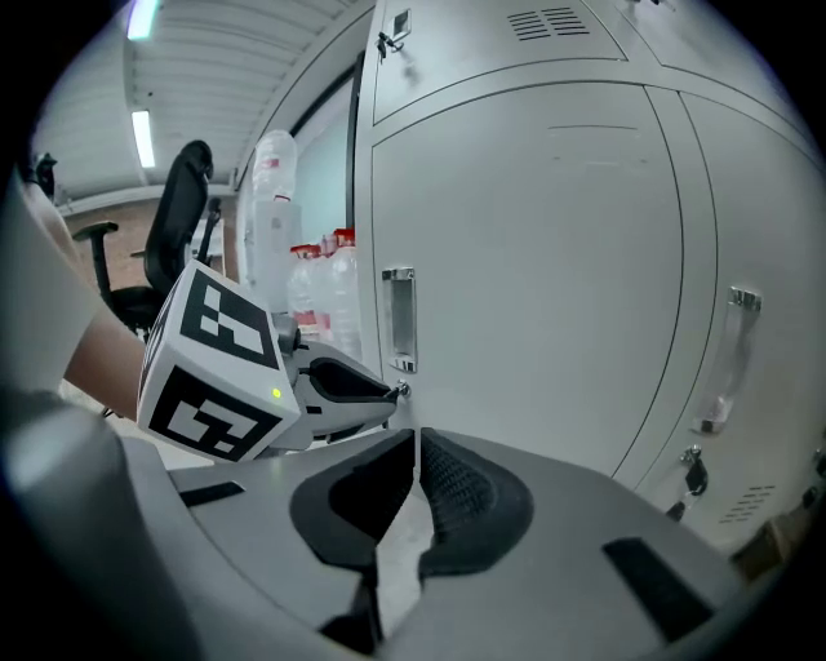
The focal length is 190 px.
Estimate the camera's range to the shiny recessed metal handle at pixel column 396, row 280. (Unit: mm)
The depth is 215 mm.

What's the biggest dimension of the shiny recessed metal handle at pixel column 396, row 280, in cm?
I'd say 12.1 cm.

